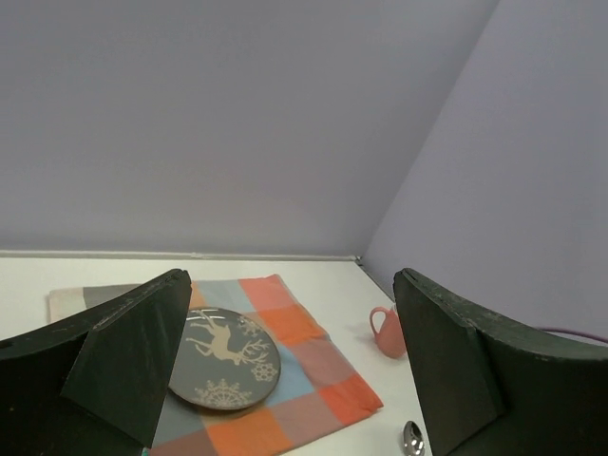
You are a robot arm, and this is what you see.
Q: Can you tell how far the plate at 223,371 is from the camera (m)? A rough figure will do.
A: 0.60
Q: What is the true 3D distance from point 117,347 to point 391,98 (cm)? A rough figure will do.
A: 92
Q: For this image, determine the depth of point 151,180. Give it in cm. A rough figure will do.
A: 73
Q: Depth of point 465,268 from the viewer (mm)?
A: 936
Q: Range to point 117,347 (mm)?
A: 94
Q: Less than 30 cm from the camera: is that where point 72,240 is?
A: no
